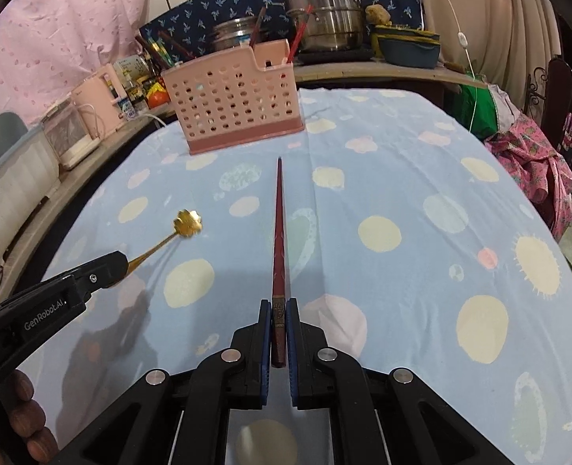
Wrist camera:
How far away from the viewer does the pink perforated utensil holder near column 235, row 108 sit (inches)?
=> 12.3 in
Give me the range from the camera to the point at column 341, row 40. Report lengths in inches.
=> 25.8 in
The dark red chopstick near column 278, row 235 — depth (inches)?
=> 6.4 in
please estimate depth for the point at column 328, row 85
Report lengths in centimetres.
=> 62.7 cm
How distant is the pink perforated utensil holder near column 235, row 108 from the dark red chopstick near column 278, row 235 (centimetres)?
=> 24.1 cm
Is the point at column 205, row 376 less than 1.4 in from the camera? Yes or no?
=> No
